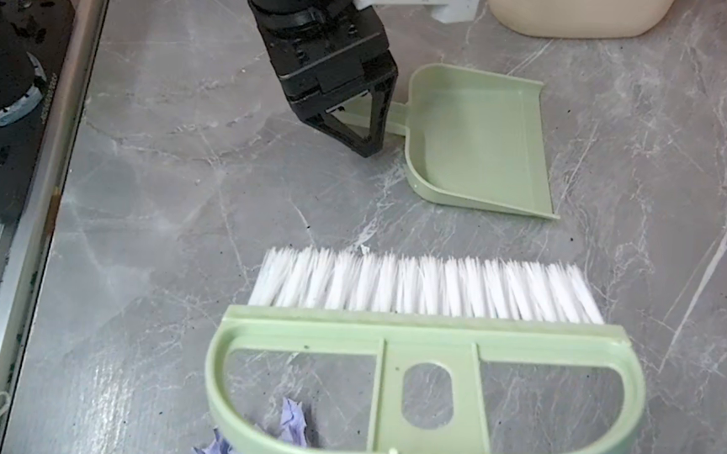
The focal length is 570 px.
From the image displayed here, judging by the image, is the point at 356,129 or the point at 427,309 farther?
the point at 356,129

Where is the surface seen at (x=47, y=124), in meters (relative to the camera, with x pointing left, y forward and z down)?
(0.222, 0.437, -0.069)

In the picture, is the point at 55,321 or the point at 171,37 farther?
the point at 171,37

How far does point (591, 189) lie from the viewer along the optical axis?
0.417 meters

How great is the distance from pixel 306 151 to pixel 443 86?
0.407 feet

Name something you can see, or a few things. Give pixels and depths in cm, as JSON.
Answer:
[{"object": "brush", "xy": [424, 329], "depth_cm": 13.8}]

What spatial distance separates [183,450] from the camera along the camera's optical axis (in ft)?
1.062

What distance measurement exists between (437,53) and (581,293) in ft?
1.214

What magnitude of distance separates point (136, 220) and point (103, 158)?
0.189ft

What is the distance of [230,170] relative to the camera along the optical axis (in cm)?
41.8

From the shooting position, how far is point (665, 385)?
13.43 inches

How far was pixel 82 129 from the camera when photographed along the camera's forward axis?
1.424 ft

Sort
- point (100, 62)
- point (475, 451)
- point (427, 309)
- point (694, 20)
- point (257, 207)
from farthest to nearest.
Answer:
point (694, 20) > point (100, 62) > point (257, 207) > point (427, 309) > point (475, 451)

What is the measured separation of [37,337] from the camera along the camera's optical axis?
1.165 ft

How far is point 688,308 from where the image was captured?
0.368 meters

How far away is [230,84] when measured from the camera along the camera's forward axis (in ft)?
1.511

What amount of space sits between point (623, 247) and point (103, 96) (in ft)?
1.310

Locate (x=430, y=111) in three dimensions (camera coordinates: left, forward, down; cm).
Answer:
(-5.6, 45.1, -8.7)
